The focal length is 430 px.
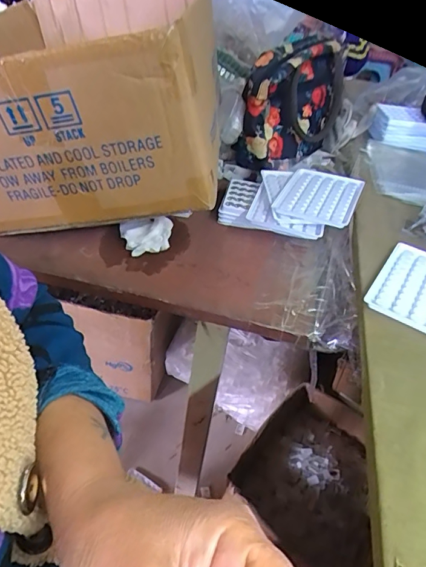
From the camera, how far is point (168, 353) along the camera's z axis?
3.673 ft

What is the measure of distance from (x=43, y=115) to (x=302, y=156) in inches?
16.14

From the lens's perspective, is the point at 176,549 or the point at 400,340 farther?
the point at 400,340

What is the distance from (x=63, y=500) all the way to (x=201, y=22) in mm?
601

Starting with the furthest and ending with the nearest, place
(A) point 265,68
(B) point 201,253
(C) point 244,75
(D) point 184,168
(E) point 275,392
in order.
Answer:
(E) point 275,392 → (C) point 244,75 → (A) point 265,68 → (B) point 201,253 → (D) point 184,168

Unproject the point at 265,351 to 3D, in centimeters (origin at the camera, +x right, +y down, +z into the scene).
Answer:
(13.4, 17.2, 109.4)

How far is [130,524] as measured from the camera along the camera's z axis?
184 mm

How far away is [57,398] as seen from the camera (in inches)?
10.70

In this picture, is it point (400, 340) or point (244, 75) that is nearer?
point (400, 340)

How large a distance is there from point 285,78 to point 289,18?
0.275 m

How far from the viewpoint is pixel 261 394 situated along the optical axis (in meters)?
1.087

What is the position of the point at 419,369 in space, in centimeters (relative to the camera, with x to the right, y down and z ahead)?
(16.3, 6.7, 34.1)

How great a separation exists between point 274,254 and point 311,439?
68.4 cm

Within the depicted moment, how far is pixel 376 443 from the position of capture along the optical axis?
0.951 feet

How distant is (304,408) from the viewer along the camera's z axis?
109.4 centimetres

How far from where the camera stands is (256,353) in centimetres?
109.0

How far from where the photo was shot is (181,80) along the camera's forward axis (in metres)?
0.372

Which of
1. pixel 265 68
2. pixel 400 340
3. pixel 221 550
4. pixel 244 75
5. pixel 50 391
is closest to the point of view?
pixel 221 550

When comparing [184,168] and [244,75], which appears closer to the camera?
[184,168]

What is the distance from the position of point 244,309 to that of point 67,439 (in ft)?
0.759

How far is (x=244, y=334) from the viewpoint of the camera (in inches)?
42.76

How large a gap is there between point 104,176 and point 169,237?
0.111 m

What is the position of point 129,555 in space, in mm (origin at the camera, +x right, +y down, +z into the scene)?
(-33, 108, 172)
